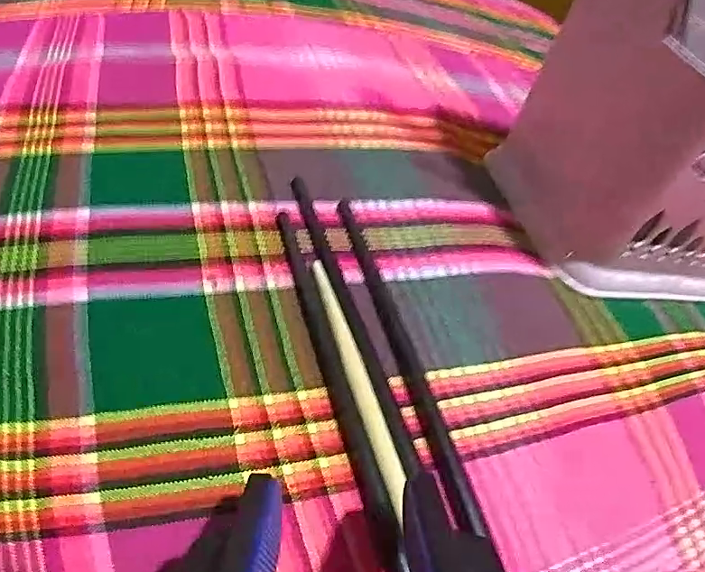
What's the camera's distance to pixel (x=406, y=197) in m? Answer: 0.228 m
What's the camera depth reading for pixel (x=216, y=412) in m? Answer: 0.142 m
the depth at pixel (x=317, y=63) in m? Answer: 0.286 m
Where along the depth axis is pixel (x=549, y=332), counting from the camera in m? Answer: 0.201 m
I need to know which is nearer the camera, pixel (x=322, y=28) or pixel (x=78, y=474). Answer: pixel (x=78, y=474)
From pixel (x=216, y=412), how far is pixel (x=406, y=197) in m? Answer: 0.126 m
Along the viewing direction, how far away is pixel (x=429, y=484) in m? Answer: 0.110 m
